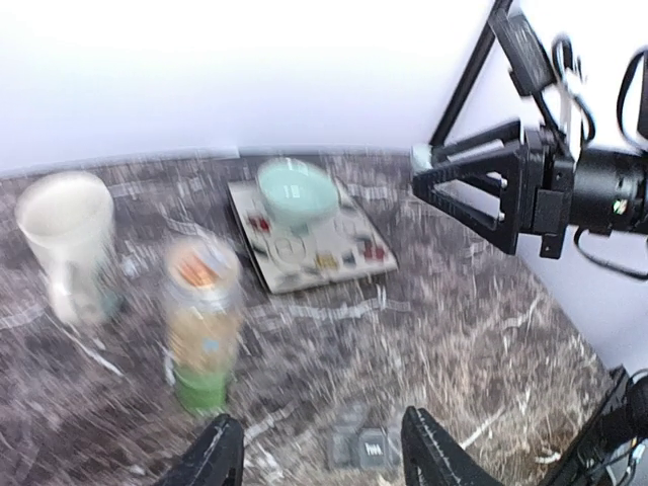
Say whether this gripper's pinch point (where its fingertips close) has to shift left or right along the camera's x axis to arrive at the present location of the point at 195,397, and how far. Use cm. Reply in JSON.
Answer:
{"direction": "left", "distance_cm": 9.9}

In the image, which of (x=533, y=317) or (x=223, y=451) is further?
(x=533, y=317)

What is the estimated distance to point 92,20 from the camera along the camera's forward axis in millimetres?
366

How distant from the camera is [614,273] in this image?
0.512m

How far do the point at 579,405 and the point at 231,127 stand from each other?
31.07 inches

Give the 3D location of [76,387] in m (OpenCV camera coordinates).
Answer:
(-0.237, 0.142, 0.268)

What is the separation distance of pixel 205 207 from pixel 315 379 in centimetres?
29.7

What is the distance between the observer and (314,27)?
21.26 inches

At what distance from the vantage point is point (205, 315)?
0.175 m

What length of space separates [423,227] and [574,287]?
37.1cm

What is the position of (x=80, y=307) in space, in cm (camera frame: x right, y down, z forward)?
(-23.4, 6.3, 28.8)

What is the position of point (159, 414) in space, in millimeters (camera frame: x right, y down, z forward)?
(-149, 162, 282)

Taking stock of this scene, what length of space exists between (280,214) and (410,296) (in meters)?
0.217

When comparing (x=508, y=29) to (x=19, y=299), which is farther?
(x=19, y=299)

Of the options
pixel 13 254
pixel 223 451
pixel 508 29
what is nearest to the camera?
pixel 223 451

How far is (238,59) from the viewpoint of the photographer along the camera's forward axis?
52.9 cm

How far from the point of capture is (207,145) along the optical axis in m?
0.625

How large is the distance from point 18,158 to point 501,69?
104.2 cm

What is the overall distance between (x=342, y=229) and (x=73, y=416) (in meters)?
0.438

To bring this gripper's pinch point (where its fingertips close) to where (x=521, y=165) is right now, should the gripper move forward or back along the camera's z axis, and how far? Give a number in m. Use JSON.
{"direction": "forward", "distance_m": 0.080}

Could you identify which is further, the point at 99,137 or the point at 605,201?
the point at 99,137

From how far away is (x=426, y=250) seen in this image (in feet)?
1.875

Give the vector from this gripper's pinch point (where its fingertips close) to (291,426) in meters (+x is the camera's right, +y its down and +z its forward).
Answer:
(-0.026, 0.127, 0.220)

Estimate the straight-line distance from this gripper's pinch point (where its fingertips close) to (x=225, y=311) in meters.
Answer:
0.106

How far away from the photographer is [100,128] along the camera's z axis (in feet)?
1.626

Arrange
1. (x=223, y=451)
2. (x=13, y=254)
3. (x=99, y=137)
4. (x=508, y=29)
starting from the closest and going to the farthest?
(x=223, y=451)
(x=508, y=29)
(x=13, y=254)
(x=99, y=137)

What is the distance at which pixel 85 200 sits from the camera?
293 millimetres
